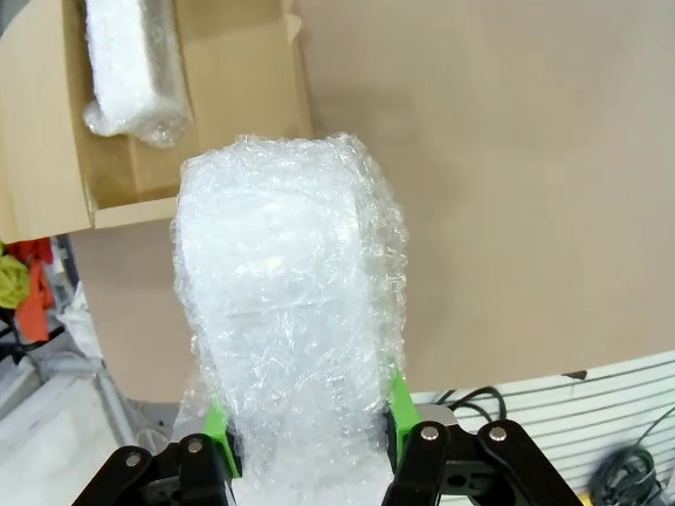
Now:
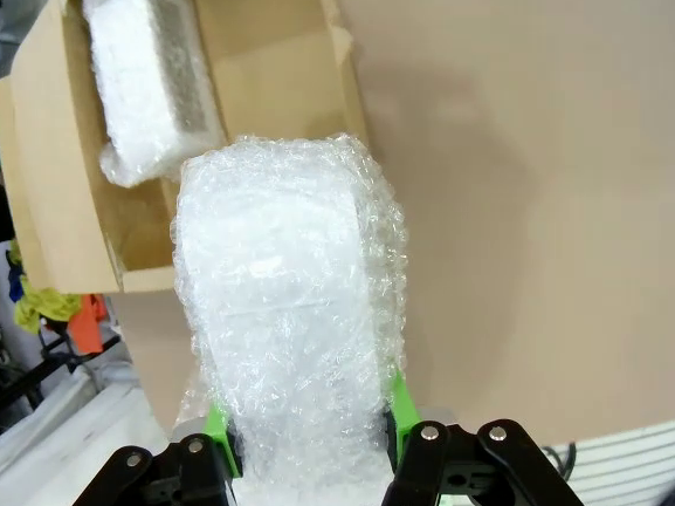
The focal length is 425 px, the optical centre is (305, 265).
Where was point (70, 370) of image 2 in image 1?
[16, 361]
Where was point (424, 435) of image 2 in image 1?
on the gripper
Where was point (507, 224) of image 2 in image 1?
[425, 182]
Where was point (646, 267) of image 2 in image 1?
[553, 223]
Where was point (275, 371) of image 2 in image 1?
moved
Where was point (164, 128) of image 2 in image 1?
[143, 89]
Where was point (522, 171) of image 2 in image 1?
[438, 138]
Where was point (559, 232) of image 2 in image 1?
[472, 190]
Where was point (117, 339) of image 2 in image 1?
[62, 328]
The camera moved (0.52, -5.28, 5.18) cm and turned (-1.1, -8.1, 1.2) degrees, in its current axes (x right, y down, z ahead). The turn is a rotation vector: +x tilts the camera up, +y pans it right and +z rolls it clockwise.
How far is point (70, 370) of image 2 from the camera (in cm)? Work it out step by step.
In image 1: (16, 361)
Lens distortion: too large to triangulate
Depth by eye ≈ 168.7 cm
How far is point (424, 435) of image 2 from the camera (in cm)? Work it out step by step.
In image 1: it moves with the camera, so can't triangulate
Depth by eye ≈ 10.4 cm
